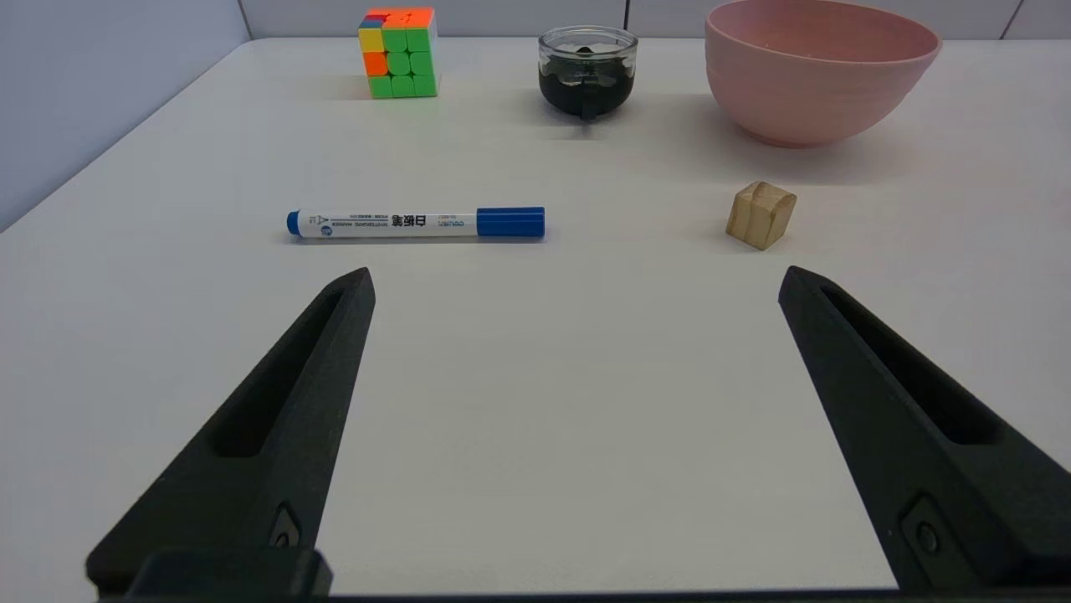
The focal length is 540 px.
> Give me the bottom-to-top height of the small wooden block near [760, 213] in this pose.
1.0 inches
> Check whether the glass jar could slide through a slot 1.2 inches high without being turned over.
No
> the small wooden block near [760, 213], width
1.2 inches
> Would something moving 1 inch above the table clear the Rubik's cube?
No
